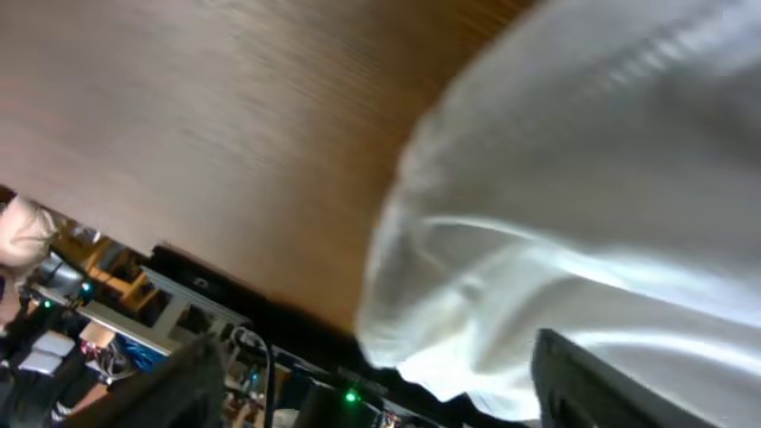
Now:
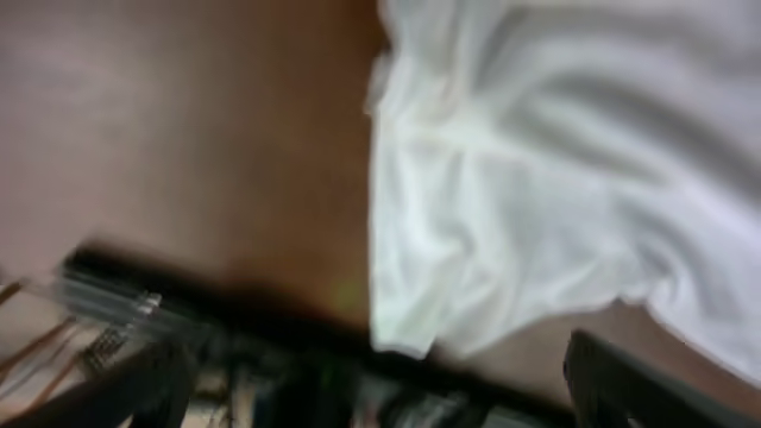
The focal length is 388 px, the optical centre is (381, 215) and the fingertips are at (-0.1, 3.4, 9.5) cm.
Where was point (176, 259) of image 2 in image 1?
[223, 271]
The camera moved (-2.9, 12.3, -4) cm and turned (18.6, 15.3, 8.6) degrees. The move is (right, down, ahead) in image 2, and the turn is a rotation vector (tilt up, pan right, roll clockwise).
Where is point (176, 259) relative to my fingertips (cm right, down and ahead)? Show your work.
In image 1: (223, 271)
Lens distortion: small
Corrected for the turn = (223, 271) rotated by (-18.6, -15.3, -8.6) degrees = (75, 477)
Parallax in y = 477 − 259 = 218 px
Pixels from centre = 477 − 215 = 262 px
Depth = (focal length × move down − pixels from centre × move ahead) ÷ parallax = (388 × 12.3 − 262 × (-4)) ÷ 218 = (4772.4 − (-1048)) ÷ 218 = 5820.4 ÷ 218 = 26.7 cm
Right of the camera ≈ -14.3 cm
Down from the camera ≈ 3.1 cm
From the fingertips = (right, down, depth) − fingertips = (-14.3, 3.1, 26.7) − (-0.1, 3.4, 9.5) = (-14.2, -0.3, 17.2) cm
Between the fingers? no
